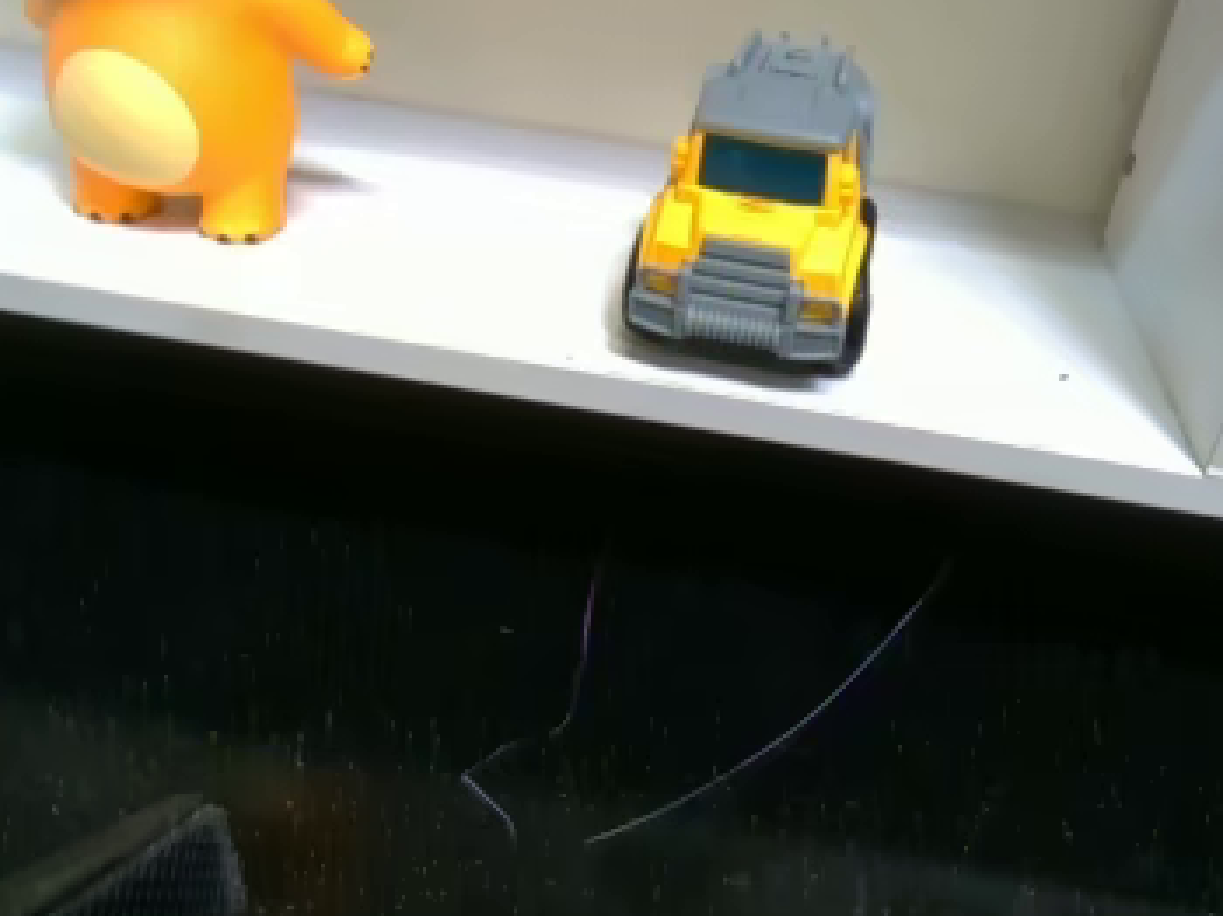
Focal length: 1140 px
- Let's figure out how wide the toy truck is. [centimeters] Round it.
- To fit around the toy truck, the fingers should spread 5 cm.
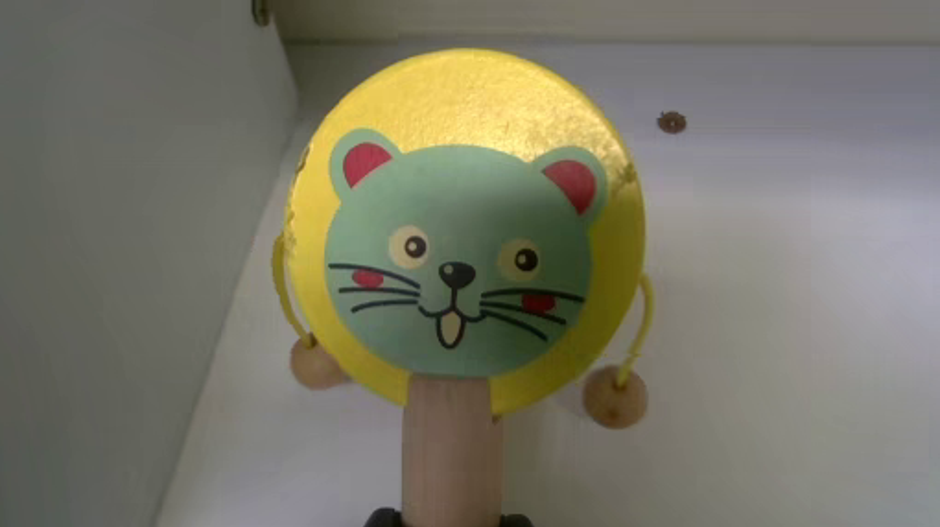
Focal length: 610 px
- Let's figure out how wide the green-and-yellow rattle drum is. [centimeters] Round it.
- To fit around the green-and-yellow rattle drum, the fingers should spread 5 cm.
